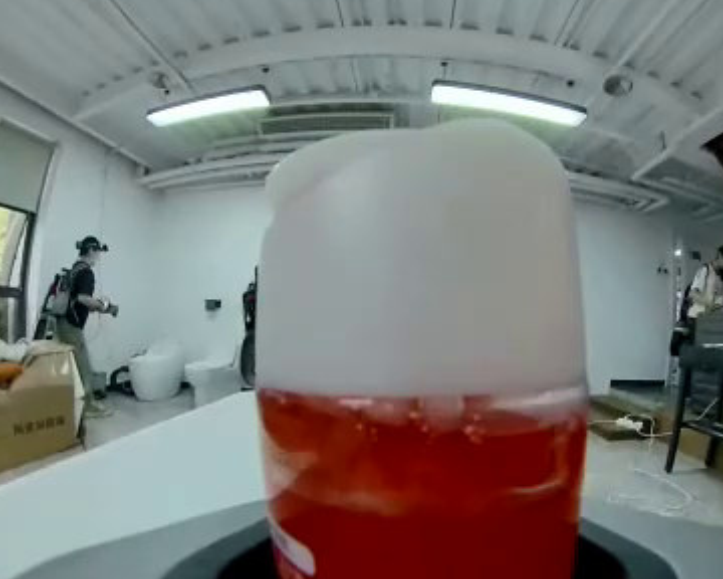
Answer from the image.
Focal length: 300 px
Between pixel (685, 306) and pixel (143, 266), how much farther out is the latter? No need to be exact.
From the viewpoint, pixel (143, 266) is farther than pixel (685, 306) by approximately 1.4 m.
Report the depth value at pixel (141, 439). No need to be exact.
Relative to the camera, pixel (141, 439) sits at a depth of 0.6 m.
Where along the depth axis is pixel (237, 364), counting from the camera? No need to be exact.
The range from the camera to pixel (237, 364) is 2.9 m.
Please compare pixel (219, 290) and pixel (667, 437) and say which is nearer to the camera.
In this photo, of pixel (219, 290) and pixel (667, 437), the one closer to the camera is pixel (667, 437).
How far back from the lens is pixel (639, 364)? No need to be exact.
Pixel (639, 364) lies at roughly 2.6 m from the camera.
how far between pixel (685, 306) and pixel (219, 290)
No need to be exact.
Pixel (685, 306) and pixel (219, 290) sit about 4.9 m from each other.
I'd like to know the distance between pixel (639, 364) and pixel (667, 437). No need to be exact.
The distance separating pixel (639, 364) and pixel (667, 437) is roughly 1.4 m.
